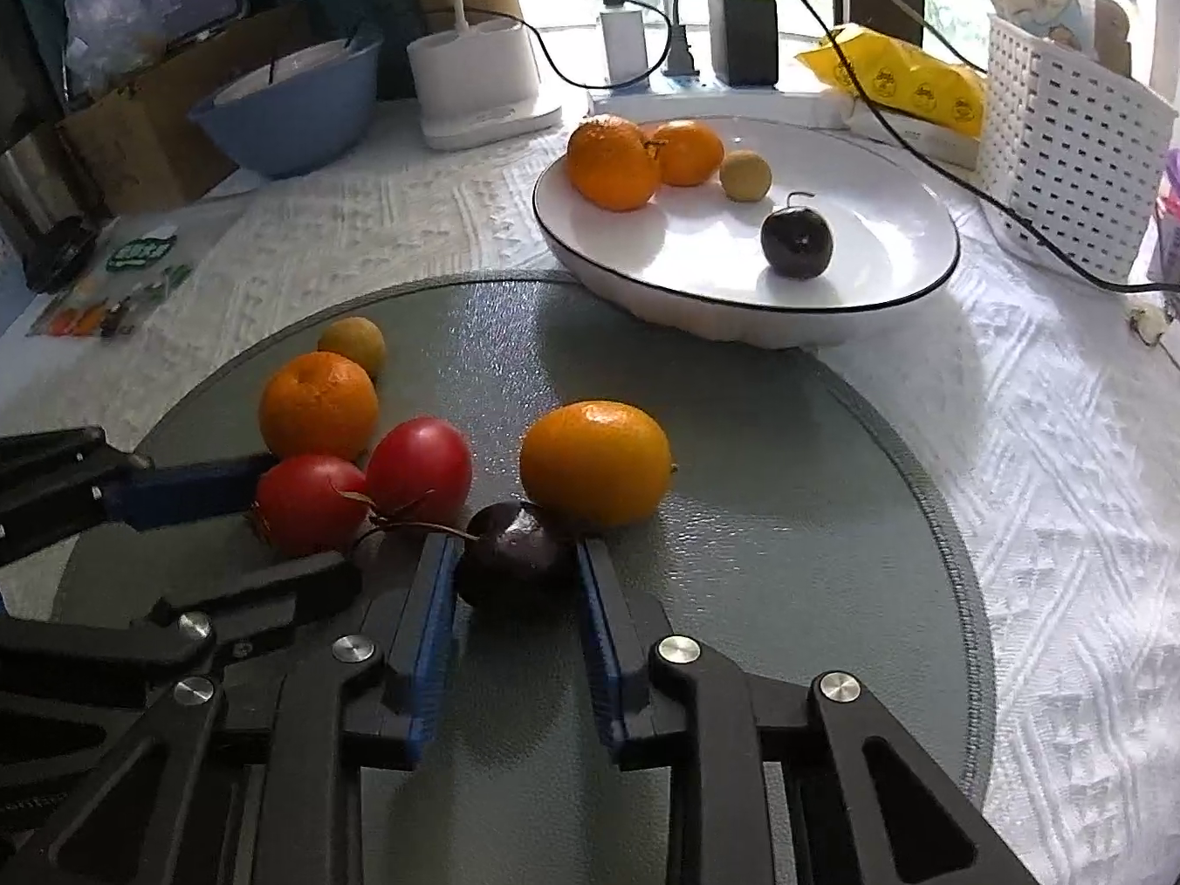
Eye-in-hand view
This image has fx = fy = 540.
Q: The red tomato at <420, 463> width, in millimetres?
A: 27 mm wide.
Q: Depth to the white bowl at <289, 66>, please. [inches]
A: Maybe 14.6 in.
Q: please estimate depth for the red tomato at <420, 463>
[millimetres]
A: It's about 133 mm away.
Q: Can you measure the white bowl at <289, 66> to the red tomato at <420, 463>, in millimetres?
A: Around 427 mm.
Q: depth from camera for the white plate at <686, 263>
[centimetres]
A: Roughly 19.6 cm from the viewpoint.
